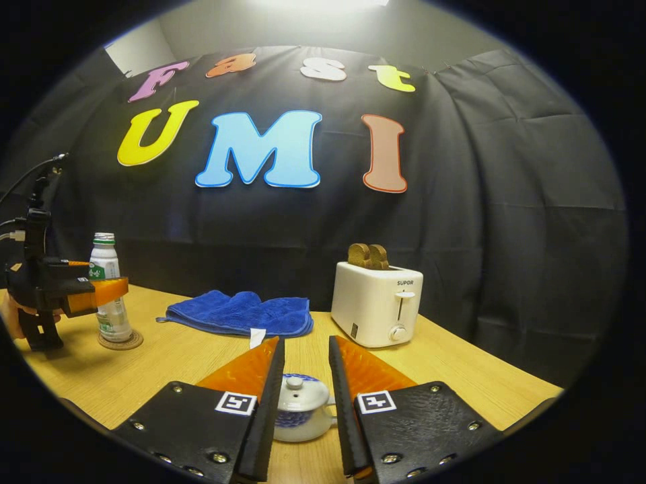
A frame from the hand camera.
How far is the spot at <311, 407> from where the picture was taken?
Roughly 11.8 cm.
Please determine how far apart the spot at <352, 208> and the spot at <326, 151> are.
My estimate is 20.1 cm.
For this image, is the spot at <457, 227> less than 34 cm away from the camera? True or false?
false
What's the z-distance of the spot at <326, 151> from the camera?
The spot at <326, 151> sits about 56.3 cm away.
Range to the spot at <352, 208>?
It's about 58.0 cm away.
Distance of the spot at <369, 202> from the lens?
About 58.6 cm from the camera.
Quick one: depth of the spot at <151, 113>?
The camera is 47.0 cm from the spot at <151, 113>.
What depth would a depth sensor at the camera report for the spot at <140, 243>?
About 49.1 cm.
